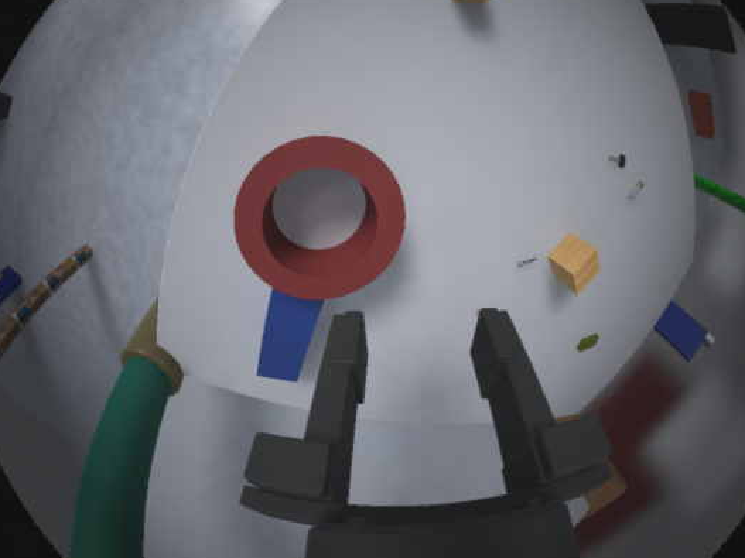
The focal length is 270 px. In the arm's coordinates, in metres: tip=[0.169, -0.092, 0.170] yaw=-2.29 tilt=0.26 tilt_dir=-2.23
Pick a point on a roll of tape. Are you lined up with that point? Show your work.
Roll of tape: at (334, 262)
Going straight down, the gripper lands at: (375, 244)
Offset right in the image ≈ -0.029 m
Offset up in the image ≈ -0.019 m
Image right, in the arm's axes = (cos(yaw), sin(yaw)) = (cos(-2.29), sin(-2.29)) = (-0.659, -0.752)
Image up, in the arm's axes = (-sin(yaw), cos(yaw)) = (0.752, -0.659)
Move = offset right × image right + offset up × image up = -0.029 × (-0.659, -0.752) + (-0.019) × (0.752, -0.659) = (0.005, 0.034) m
New position = tip + move = (0.169, -0.092) + (0.005, 0.034) = (0.174, -0.058) m
Length of the move = √(0.005² + 0.034²) = 0.034 m
Lined up (within 0.02 m)? 0.034 ≥ 0.02, so no
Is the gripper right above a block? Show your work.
Block: at (287, 335)
Going straight down, the gripper lands at: (375, 244)
Offset right in the image ≈ -0.080 m
Offset up in the image ≈ -0.080 m
Image right, in the arm's axes = (cos(yaw), sin(yaw)) = (cos(-2.29), sin(-2.29)) = (-0.659, -0.752)
Image up, in the arm's axes = (-sin(yaw), cos(yaw)) = (0.752, -0.659)
Move = offset right × image right + offset up × image up = -0.080 × (-0.659, -0.752) + (-0.080) × (0.752, -0.659) = (-0.007, 0.113) m
New position = tip + move = (0.169, -0.092) + (-0.007, 0.113) = (0.162, 0.021) m
Length of the move = √((-0.007)² + 0.113²) = 0.113 m
Lined up (within 0.02 m)? 0.113 ≥ 0.02, so no
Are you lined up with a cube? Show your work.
Cube: at (574, 263)
Going straight down, the gripper lands at: (375, 244)
Offset right in the image ≈ 0.238 m
Offset up in the image ≈ -0.056 m
Image right, in the arm's axes = (cos(yaw), sin(yaw)) = (cos(-2.29), sin(-2.29)) = (-0.659, -0.752)
Image up, in the arm's axes = (-sin(yaw), cos(yaw)) = (0.752, -0.659)
Move = offset right × image right + offset up × image up = 0.238 × (-0.659, -0.752) + (-0.056) × (0.752, -0.659) = (-0.199, -0.142) m
New position = tip + move = (0.169, -0.092) + (-0.199, -0.142) = (-0.030, -0.234) m
Length of the move = √((-0.199)² + (-0.142)²) = 0.244 m
Lined up (within 0.02 m)? 0.244 ≥ 0.02, so no
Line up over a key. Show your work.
Key: at (619, 160)
Going straight down, the gripper lands at: (375, 244)
Offset right in the image ≈ 0.358 m
Offset up in the image ≈ 0.073 m
Image right, in the arm's axes = (cos(yaw), sin(yaw)) = (cos(-2.29), sin(-2.29)) = (-0.659, -0.752)
Image up, in the arm's axes = (-sin(yaw), cos(yaw)) = (0.752, -0.659)
Move = offset right × image right + offset up × image up = 0.358 × (-0.659, -0.752) + 0.073 × (0.752, -0.659) = (-0.181, -0.317) m
New position = tip + move = (0.169, -0.092) + (-0.181, -0.317) = (-0.012, -0.409) m
Length of the move = √((-0.181)² + (-0.317)²) = 0.365 m
Already lined up (within 0.02 m)? 0.365 ≥ 0.02, so no
